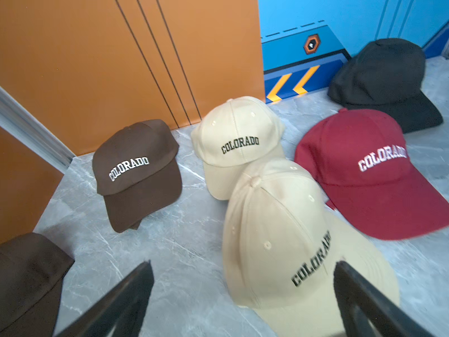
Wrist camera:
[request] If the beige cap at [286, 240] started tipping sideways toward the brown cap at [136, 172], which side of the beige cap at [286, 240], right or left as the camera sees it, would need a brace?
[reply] Left.
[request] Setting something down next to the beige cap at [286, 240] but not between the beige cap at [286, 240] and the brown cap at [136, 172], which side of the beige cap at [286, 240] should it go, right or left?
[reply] Right.
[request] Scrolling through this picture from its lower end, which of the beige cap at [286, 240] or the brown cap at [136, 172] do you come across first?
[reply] The beige cap.
